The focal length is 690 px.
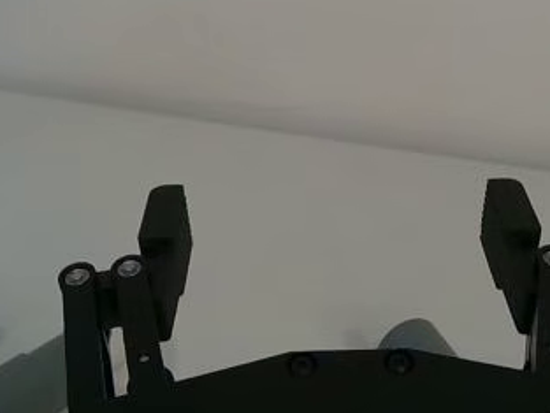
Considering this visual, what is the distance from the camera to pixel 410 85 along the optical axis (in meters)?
0.40

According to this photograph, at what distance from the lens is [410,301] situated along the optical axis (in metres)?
0.32

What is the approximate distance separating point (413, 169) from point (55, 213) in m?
0.20

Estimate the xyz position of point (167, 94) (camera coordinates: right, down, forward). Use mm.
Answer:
(-68, -72, 438)

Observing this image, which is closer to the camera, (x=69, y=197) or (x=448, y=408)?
(x=448, y=408)

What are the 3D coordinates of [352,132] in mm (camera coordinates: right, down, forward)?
(48, -46, 424)

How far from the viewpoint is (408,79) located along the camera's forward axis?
39.3 cm

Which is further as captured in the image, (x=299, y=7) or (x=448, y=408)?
(x=299, y=7)

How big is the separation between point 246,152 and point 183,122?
2.00 inches

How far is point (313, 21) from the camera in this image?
0.38m

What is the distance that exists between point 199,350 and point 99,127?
0.18 m

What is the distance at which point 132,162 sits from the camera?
39.9cm

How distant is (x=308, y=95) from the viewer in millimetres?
415

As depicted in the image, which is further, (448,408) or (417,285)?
(417,285)

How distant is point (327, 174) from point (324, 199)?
21mm

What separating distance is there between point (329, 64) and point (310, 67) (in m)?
0.01

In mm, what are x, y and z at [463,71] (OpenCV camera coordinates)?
(107, -77, 381)

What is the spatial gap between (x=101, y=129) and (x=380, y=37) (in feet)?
0.58

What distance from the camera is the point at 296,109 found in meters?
0.42

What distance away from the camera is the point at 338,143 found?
41.3 cm

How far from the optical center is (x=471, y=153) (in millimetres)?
418
